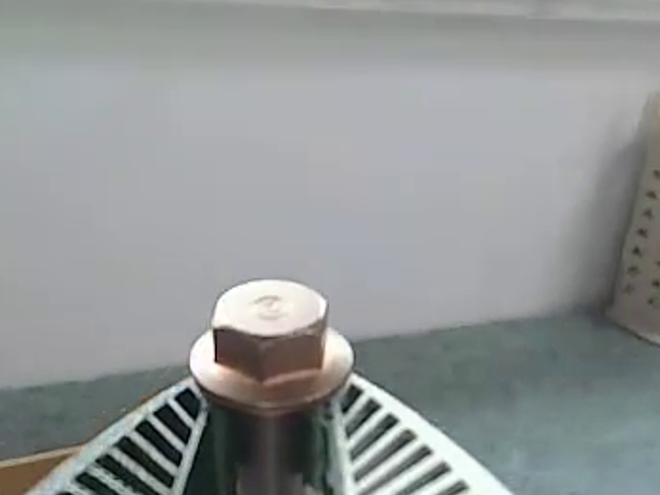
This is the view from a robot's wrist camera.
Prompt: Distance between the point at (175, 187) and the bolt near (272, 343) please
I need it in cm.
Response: 42.1 centimeters

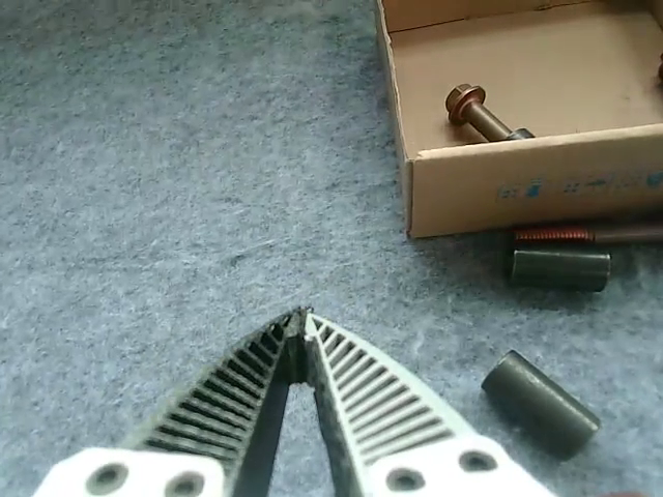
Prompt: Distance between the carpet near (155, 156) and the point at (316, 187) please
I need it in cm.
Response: 10.0 centimeters

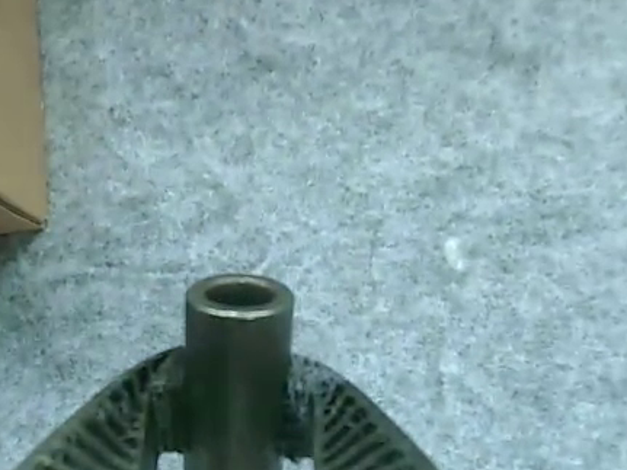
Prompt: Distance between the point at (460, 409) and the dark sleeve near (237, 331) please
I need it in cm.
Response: 9.5 centimeters

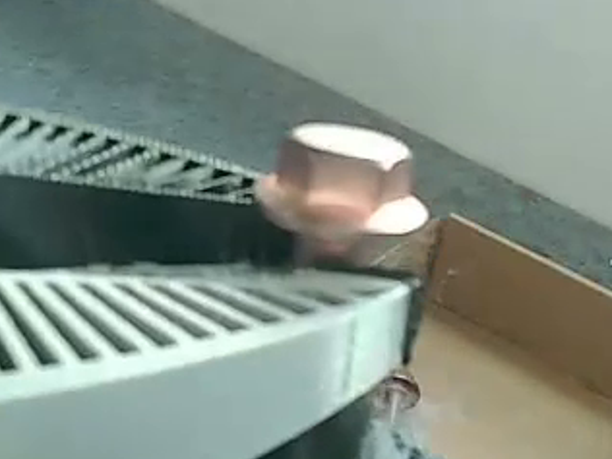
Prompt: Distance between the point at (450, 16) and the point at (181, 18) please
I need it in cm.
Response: 31.8 centimeters

